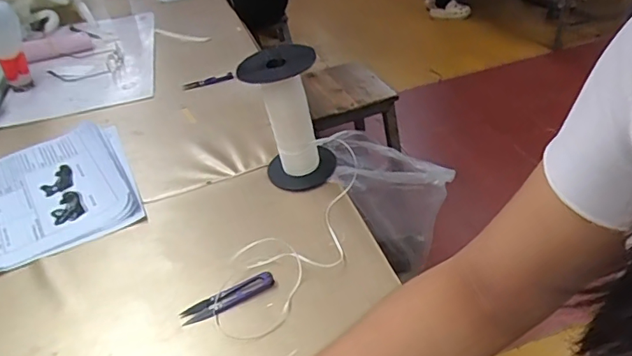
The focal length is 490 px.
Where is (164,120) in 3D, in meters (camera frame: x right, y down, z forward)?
(-0.259, -0.099, 0.836)

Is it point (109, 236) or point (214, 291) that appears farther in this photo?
point (109, 236)

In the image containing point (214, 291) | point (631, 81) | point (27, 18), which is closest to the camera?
point (631, 81)

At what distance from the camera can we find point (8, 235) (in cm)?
63.5

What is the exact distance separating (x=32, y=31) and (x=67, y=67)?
0.267 m

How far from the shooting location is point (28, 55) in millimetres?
1057

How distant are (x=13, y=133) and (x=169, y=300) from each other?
593 millimetres

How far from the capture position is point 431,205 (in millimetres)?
727

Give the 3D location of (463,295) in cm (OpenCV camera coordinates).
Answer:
(10.8, 8.5, 35.6)

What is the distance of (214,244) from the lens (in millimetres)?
593

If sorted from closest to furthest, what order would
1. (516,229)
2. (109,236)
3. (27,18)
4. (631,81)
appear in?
(631,81) → (516,229) → (109,236) → (27,18)

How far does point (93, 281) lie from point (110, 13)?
1.048 meters

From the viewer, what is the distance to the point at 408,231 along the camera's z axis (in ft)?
2.615

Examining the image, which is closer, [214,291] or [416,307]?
[416,307]

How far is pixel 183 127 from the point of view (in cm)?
79.8

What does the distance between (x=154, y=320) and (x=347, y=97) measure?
0.914m

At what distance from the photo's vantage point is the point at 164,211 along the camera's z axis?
0.658 m

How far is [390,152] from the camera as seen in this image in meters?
0.812

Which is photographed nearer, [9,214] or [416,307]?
[416,307]

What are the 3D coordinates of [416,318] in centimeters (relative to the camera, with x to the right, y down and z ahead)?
(7.3, 10.1, 35.2)

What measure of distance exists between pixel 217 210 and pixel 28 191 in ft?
0.988

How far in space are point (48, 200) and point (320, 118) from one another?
0.695 m

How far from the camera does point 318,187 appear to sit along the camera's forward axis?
2.131 ft
